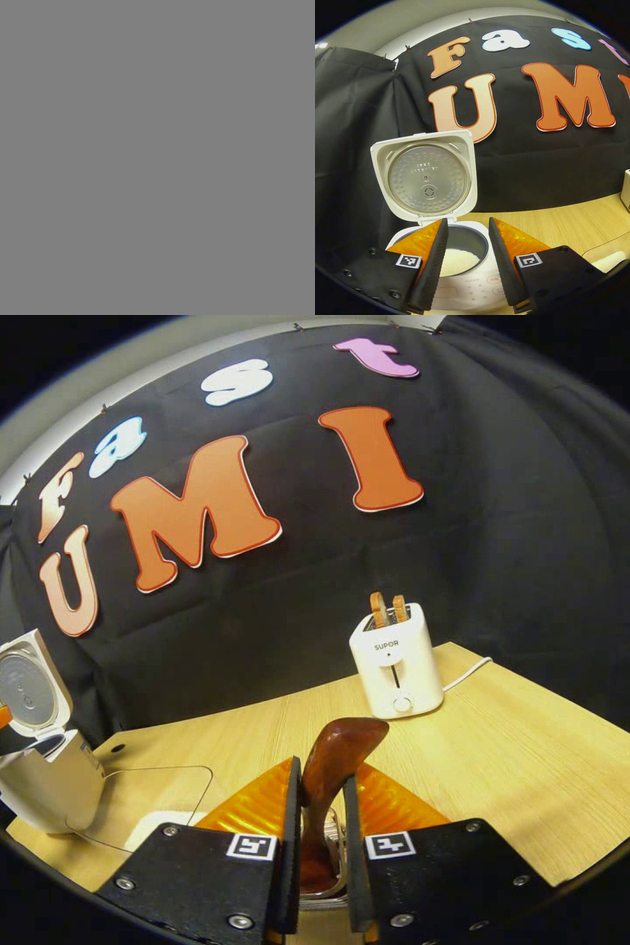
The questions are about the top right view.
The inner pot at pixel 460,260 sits 0.280 m from the camera.
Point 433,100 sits 0.635 m from the camera.
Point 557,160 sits 0.459 m from the camera.
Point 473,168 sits 0.327 m from the camera.
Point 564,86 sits 0.363 m from the camera.
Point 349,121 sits 0.487 m from the camera.
